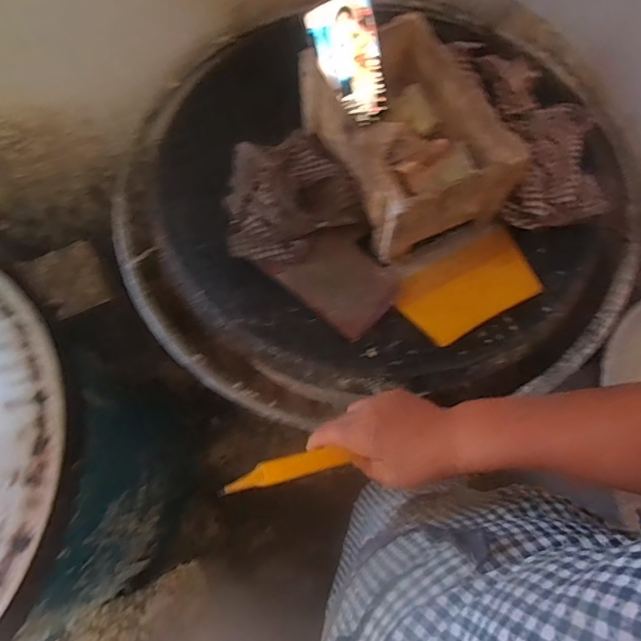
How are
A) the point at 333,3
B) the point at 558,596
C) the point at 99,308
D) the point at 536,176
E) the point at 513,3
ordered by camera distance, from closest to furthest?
1. the point at 558,596
2. the point at 333,3
3. the point at 536,176
4. the point at 513,3
5. the point at 99,308

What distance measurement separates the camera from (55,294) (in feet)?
3.468

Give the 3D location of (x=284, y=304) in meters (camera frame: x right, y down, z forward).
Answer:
(-0.047, -0.021, 0.585)

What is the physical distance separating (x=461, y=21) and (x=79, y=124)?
73.5cm

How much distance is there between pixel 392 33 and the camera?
1.968 feet

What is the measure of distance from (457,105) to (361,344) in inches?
12.47

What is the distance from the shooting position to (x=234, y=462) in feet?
4.064

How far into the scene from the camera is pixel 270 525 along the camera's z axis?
3.810 feet

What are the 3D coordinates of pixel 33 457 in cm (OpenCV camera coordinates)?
(-34.5, 16.5, 55.2)

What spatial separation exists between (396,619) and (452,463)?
117mm

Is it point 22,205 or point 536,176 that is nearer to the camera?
point 536,176

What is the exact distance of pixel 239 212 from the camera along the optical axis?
59.9 centimetres

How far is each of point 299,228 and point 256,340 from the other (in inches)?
6.03

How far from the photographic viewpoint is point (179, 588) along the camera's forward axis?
102.8cm

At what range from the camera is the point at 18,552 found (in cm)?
51.9

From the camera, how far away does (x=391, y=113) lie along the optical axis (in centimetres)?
63.2

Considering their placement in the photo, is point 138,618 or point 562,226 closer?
point 562,226

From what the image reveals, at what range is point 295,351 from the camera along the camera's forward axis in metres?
0.582

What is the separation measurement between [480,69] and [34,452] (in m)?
0.753

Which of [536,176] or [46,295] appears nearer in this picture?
[536,176]

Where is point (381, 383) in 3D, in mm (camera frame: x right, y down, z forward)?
(74, 76, 572)

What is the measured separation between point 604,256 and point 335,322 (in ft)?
1.251

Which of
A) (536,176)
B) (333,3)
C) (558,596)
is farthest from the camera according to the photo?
(536,176)
